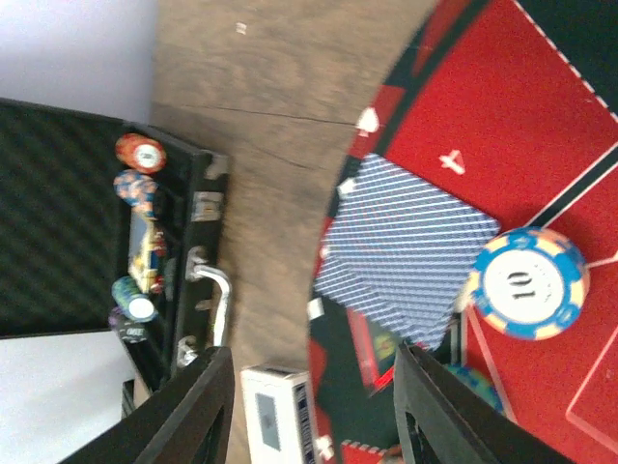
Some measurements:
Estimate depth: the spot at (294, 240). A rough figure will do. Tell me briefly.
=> 11 inches from the camera.
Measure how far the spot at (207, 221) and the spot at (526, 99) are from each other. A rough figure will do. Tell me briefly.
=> About 10 inches, straight-line.
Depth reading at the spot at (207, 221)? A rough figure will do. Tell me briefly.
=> 13 inches from the camera.
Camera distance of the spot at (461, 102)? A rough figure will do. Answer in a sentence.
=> The depth is 7 inches.
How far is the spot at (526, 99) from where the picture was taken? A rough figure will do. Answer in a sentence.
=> The spot at (526, 99) sits about 6 inches away.
